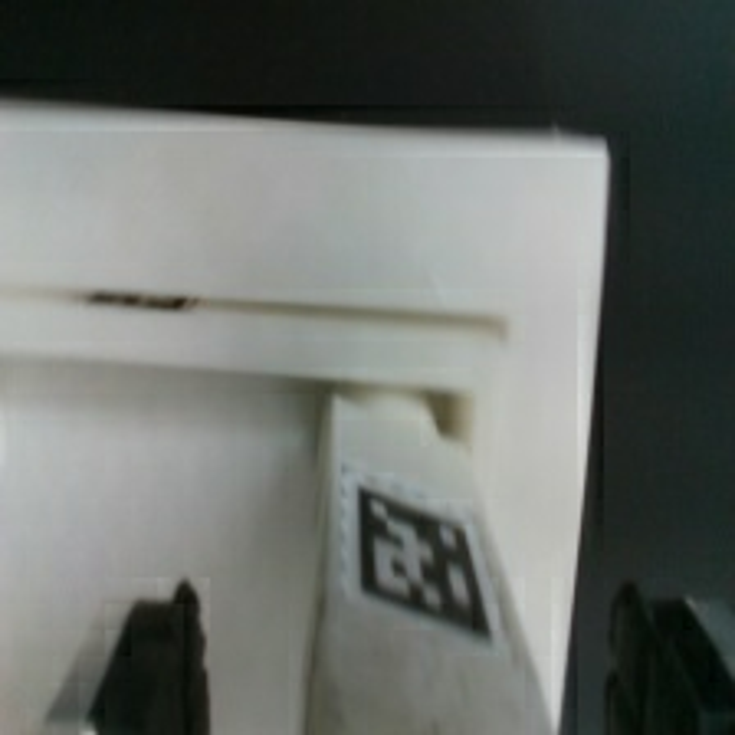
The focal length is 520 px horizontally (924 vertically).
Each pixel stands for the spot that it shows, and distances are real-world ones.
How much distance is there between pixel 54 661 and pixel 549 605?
0.445 feet

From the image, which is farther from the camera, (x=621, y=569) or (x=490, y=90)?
(x=621, y=569)

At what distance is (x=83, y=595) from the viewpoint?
14.5cm

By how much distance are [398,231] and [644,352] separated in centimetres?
8.2

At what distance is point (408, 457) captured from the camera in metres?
0.10

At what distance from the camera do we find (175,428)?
0.14 metres

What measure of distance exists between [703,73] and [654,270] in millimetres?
30

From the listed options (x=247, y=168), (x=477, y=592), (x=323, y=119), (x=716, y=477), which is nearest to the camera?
(x=477, y=592)

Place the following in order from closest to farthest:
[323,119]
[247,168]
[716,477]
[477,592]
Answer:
[477,592], [247,168], [323,119], [716,477]

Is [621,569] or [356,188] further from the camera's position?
[621,569]

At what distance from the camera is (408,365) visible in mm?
112

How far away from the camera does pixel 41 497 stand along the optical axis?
0.458 feet

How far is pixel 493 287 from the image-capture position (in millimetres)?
110

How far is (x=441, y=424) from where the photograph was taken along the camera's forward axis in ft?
0.39

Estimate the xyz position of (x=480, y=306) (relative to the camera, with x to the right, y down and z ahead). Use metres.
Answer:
(0.023, -0.007, 0.111)

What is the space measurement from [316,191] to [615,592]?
0.12 m

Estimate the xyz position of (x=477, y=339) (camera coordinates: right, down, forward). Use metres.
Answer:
(0.023, -0.003, 0.112)

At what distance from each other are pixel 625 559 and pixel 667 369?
3.4 cm

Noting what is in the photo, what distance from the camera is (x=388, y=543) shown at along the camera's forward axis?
3.31 inches

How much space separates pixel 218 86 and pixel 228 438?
5.1 centimetres

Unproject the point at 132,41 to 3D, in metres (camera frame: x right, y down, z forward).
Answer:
(-0.058, -0.044, 0.126)

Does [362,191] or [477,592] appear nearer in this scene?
[477,592]

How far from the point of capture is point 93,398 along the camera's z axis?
0.14 metres
